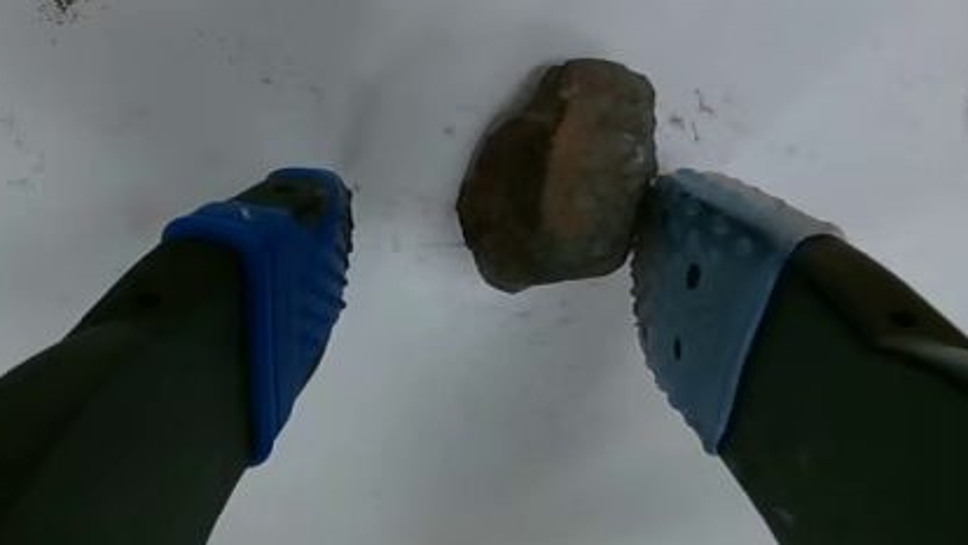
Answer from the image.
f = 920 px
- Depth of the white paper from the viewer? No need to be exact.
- about 4 inches
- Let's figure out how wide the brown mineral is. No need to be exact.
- about 1 inch
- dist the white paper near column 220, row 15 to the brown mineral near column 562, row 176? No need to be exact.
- about 2 inches
